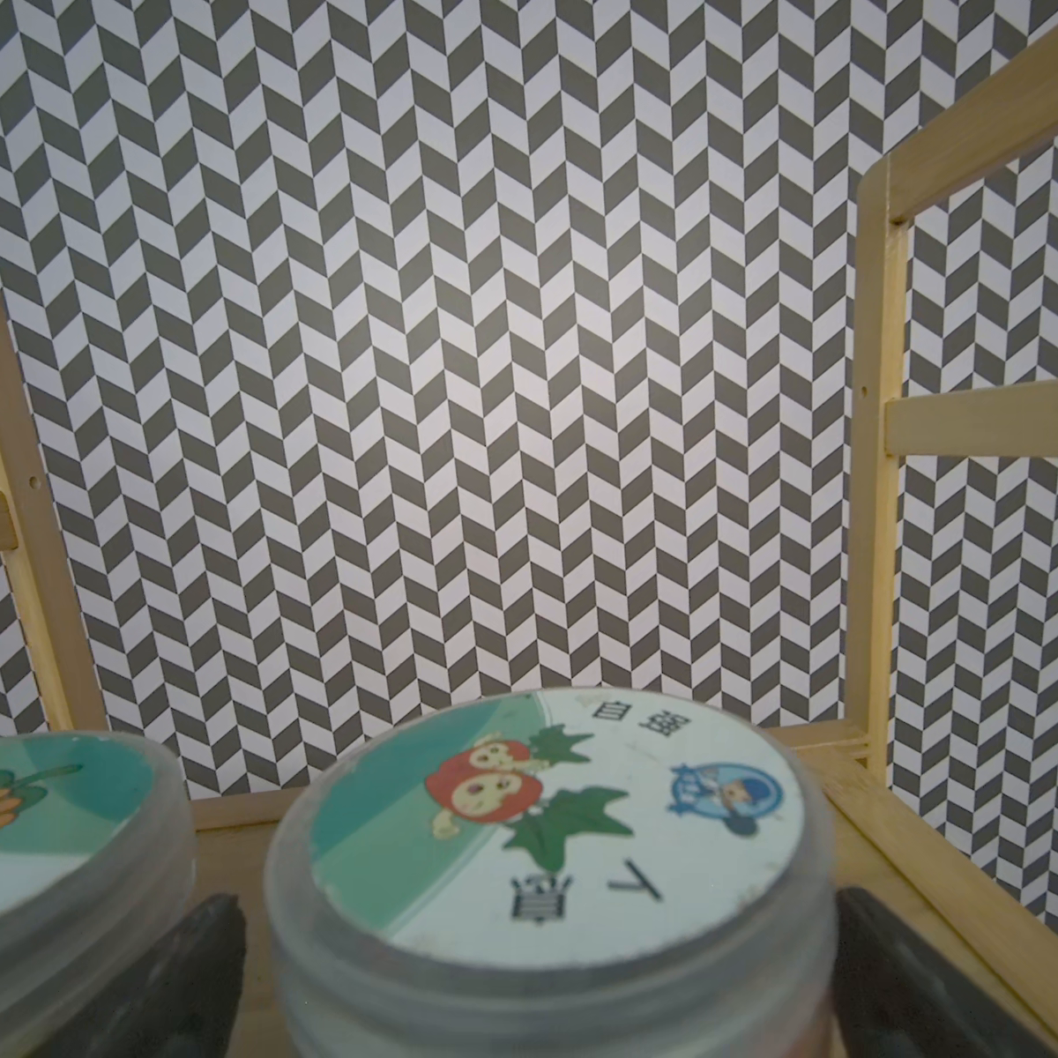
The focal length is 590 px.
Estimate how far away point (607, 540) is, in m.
0.48
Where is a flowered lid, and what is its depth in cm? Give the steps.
Location: (552, 828)
Edge pixels: (309, 838), (805, 819)
Size in the image = √((805 − 309)² + (838 − 819)²) = 496 px
Actual size ≈ 7.3 cm
Depth = focal length × actual size ÷ size in the image = 590 × 7.3 ÷ 496 = 8.7 cm
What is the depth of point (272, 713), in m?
0.50
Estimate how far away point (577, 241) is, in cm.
43.3
